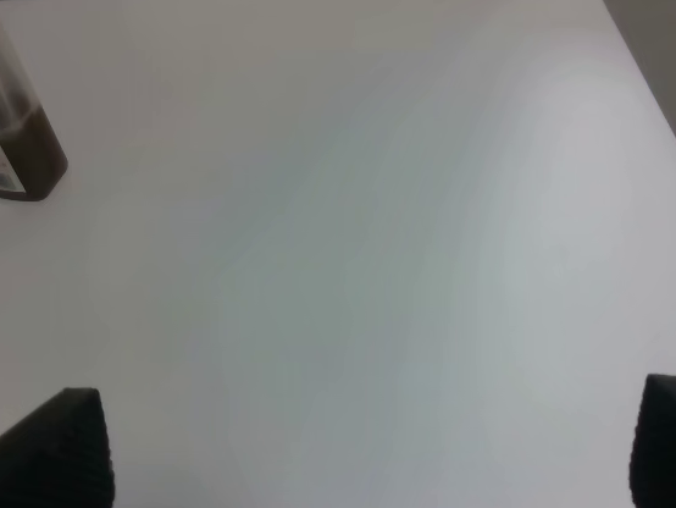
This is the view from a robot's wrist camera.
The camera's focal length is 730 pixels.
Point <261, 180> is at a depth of 473 millimeters.
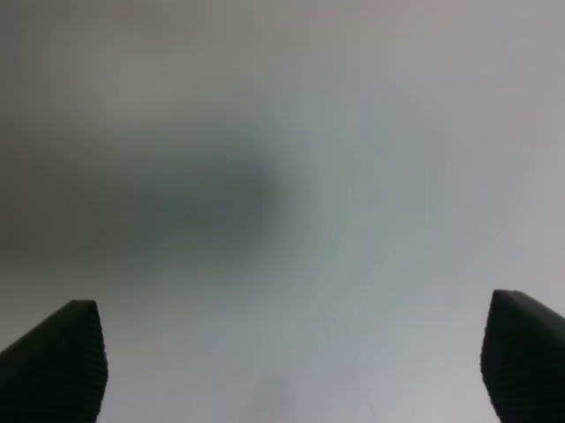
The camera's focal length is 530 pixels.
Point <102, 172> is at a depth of 190 millimeters.
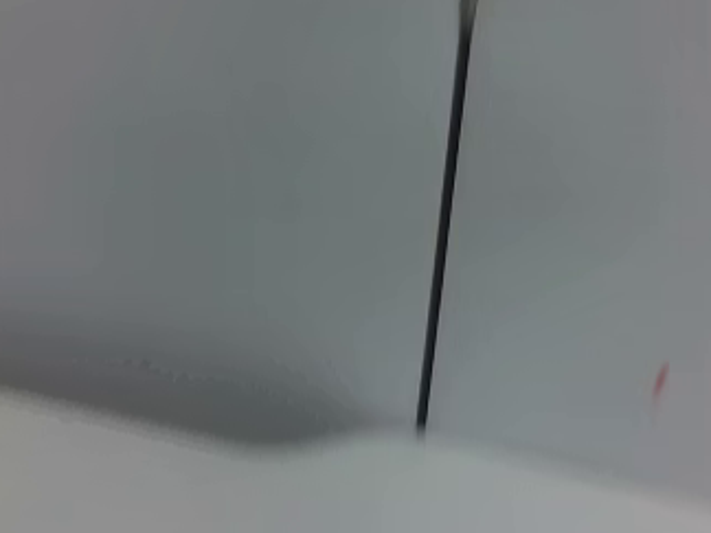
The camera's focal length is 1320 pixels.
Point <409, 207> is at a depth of 373 millimeters.
